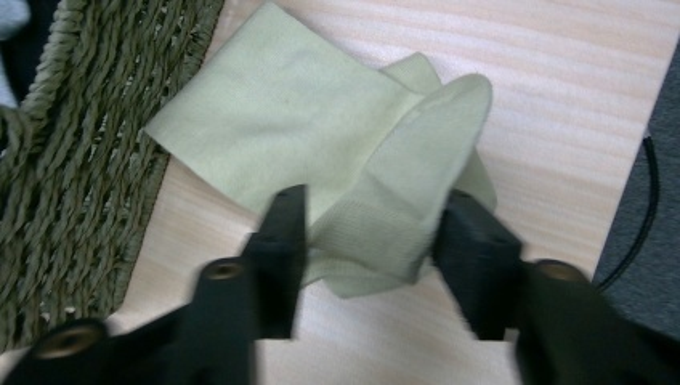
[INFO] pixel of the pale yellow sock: x=385, y=199
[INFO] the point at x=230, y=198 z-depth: 16 cm
